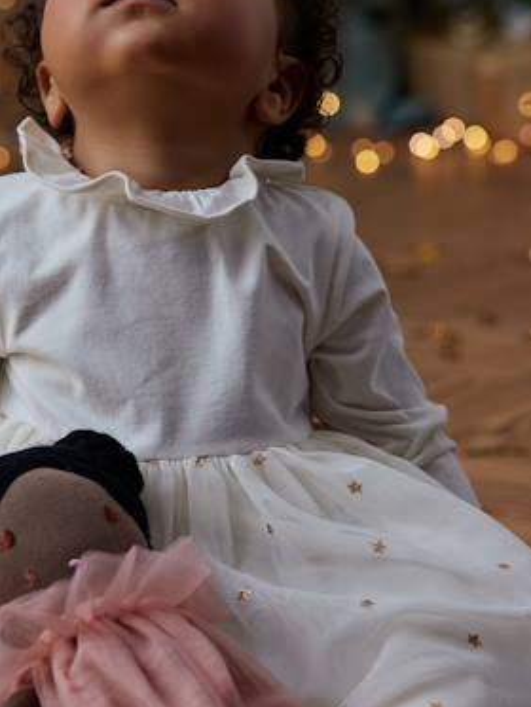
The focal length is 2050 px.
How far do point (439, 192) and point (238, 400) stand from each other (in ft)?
8.80

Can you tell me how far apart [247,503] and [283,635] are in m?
0.08

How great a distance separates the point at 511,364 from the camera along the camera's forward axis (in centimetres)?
218

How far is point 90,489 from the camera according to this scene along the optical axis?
94cm

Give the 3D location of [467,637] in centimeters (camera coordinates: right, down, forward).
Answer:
(10, 14, 98)

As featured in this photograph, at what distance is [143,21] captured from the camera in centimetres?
104

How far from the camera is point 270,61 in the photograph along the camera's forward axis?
1113mm

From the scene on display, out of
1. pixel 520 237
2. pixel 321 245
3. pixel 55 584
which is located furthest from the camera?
pixel 520 237

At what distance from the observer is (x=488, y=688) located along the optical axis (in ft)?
3.14

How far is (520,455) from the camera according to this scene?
1.78m

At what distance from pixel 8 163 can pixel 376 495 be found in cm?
320

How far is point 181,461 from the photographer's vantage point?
3.37 feet

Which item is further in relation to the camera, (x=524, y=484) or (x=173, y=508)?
(x=524, y=484)

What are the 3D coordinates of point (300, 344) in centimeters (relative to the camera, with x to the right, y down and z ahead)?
(2, -1, 109)

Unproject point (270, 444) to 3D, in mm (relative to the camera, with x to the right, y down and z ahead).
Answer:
(2, 47, 1060)

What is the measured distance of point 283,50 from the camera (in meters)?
1.17

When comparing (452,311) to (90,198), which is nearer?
(90,198)

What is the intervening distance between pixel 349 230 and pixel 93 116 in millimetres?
156

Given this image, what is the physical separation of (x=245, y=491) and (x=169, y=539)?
0.15 ft

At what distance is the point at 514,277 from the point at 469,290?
0.42 ft

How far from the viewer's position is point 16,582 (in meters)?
0.93

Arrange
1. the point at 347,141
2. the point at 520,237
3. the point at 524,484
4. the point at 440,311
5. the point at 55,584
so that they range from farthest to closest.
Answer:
the point at 347,141 > the point at 520,237 > the point at 440,311 > the point at 524,484 > the point at 55,584

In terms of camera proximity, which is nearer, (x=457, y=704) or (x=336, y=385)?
(x=457, y=704)
